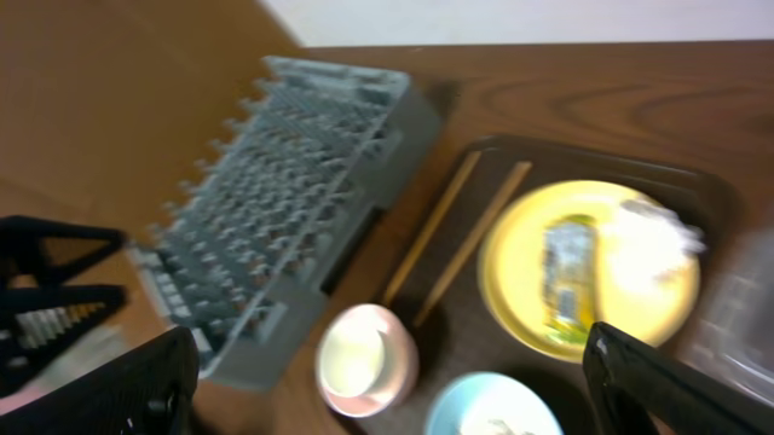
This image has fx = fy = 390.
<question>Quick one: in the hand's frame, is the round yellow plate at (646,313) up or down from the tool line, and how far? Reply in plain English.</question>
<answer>The gripper's vertical error to the round yellow plate at (646,313), expressed in its own frame, is 5.9 inches down.</answer>
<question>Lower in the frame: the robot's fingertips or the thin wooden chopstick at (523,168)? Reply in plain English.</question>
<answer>In the frame, the robot's fingertips appear lower than the thin wooden chopstick at (523,168).</answer>
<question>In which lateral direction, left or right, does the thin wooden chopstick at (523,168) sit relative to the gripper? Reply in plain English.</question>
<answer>With respect to the fingers, the thin wooden chopstick at (523,168) is located on the right.</answer>
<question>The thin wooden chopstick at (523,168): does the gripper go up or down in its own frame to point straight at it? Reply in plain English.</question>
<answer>In the gripper frame, pointing straight at the thin wooden chopstick at (523,168) requires the gripper to move down.</answer>
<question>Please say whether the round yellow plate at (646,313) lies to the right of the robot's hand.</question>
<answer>Yes.</answer>
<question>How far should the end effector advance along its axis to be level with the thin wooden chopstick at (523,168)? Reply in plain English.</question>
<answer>The fingertips would draw level with the thin wooden chopstick at (523,168) after a forward move of 15.4 inches.</answer>
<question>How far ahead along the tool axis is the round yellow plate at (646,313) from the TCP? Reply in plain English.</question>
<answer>Along where the gripper points, the separation between its tips and the round yellow plate at (646,313) is 8.1 inches.</answer>
